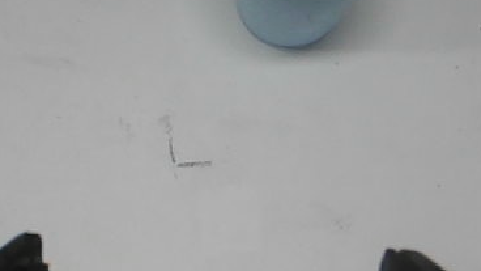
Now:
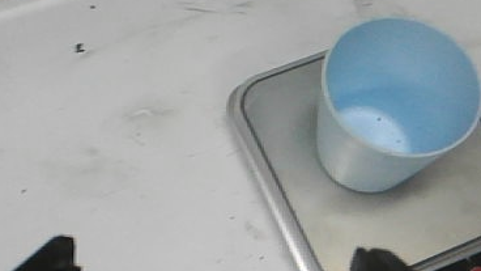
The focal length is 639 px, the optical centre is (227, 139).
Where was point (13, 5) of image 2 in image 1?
out of view
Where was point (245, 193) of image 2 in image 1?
out of view
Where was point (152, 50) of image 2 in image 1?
out of view
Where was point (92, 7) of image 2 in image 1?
out of view
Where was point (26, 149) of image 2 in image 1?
out of view
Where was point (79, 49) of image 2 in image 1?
out of view
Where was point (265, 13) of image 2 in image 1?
out of view
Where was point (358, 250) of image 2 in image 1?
on the gripper
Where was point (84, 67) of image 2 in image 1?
out of view
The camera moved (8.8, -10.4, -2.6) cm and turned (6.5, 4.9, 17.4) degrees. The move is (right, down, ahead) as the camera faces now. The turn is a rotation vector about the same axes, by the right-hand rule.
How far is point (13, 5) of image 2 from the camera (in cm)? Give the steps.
Match in image 1: out of view, so can't triangulate
Depth: about 46.1 cm
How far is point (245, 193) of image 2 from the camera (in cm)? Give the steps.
Match in image 1: out of view, so can't triangulate
Depth: about 40.7 cm
